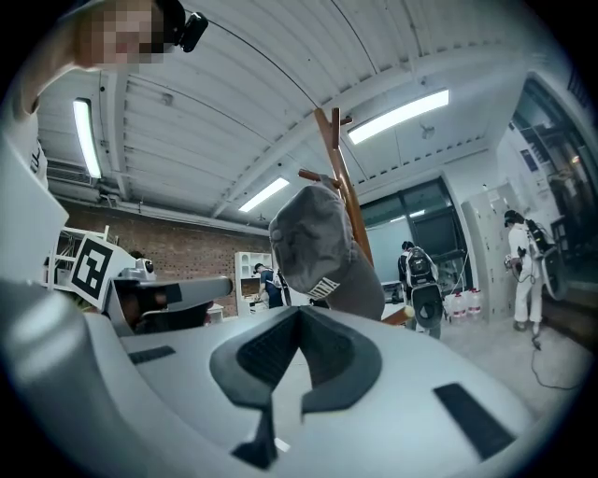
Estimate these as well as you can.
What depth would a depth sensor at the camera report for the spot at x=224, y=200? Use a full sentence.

The estimated depth of the spot at x=224, y=200 from the camera is 239 cm.

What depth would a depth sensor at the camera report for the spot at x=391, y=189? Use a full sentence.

The estimated depth of the spot at x=391, y=189 from the camera is 242 cm.

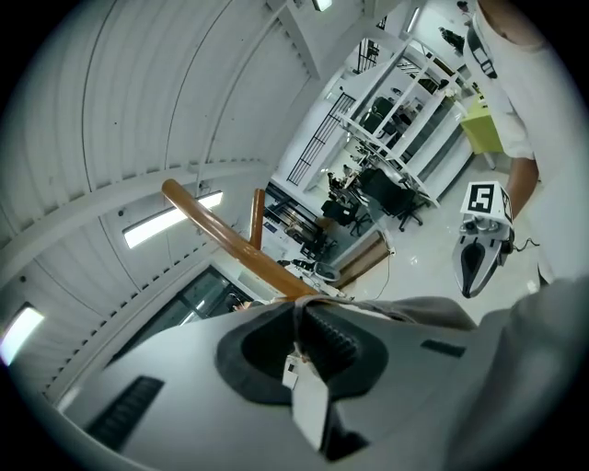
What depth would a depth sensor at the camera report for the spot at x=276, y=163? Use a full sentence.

The estimated depth of the spot at x=276, y=163 from the camera is 273 cm.

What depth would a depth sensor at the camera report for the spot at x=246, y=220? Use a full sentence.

The estimated depth of the spot at x=246, y=220 from the camera is 342 cm.

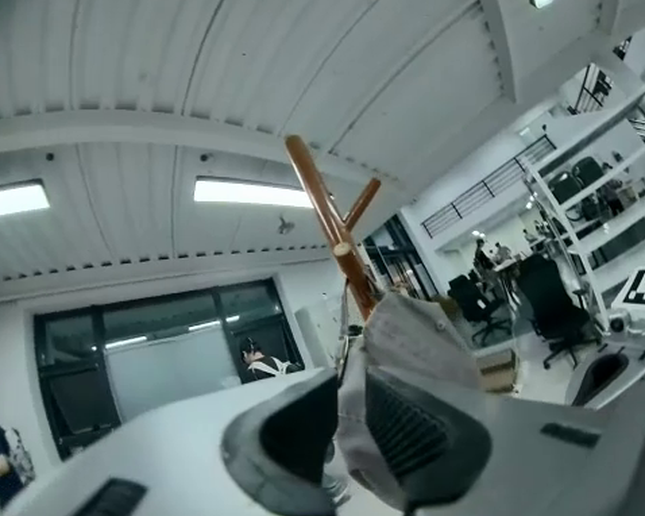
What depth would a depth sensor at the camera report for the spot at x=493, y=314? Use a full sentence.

The estimated depth of the spot at x=493, y=314 from the camera is 243 cm.

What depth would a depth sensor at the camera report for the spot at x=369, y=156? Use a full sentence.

The estimated depth of the spot at x=369, y=156 from the camera is 202 cm.

